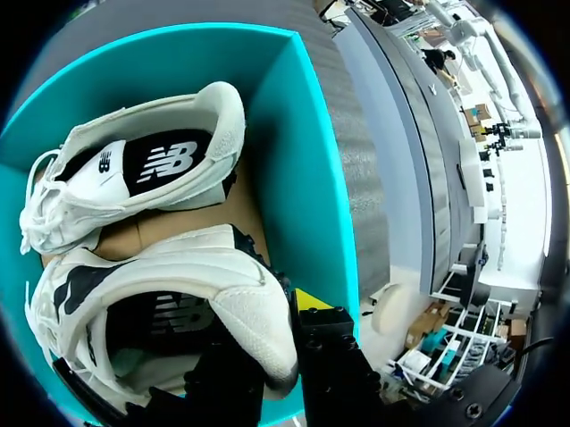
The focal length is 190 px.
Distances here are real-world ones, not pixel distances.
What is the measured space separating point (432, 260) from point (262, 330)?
68.1cm

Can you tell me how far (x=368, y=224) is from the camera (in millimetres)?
312

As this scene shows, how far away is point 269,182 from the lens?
0.586 feet

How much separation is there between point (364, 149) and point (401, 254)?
496mm

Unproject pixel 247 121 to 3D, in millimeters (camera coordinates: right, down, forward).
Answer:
(-45, -111, 206)

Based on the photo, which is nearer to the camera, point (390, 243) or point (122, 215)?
point (122, 215)

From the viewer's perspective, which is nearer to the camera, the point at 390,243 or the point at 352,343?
the point at 352,343

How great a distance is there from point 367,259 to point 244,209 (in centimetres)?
23.5

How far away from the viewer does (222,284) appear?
0.069 m

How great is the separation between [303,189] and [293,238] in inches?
1.80

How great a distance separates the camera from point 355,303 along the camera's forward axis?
0.342ft

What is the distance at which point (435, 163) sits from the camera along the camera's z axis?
0.499m

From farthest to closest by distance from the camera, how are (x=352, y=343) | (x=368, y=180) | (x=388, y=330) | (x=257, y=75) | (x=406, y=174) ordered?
(x=388, y=330), (x=406, y=174), (x=368, y=180), (x=257, y=75), (x=352, y=343)

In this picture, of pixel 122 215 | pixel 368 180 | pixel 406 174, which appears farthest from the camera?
pixel 406 174

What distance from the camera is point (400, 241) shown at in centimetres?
61.0

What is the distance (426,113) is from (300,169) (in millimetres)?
782

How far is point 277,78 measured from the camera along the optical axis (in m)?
0.124

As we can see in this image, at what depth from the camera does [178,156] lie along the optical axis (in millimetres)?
140

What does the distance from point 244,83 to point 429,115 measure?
793 millimetres

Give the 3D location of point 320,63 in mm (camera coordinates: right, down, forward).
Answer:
(70, -296, 282)

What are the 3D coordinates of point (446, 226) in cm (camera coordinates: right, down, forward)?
(62.6, 4.5, 53.3)

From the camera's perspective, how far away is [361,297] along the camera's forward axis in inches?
12.02

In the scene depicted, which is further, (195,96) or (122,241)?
(122,241)
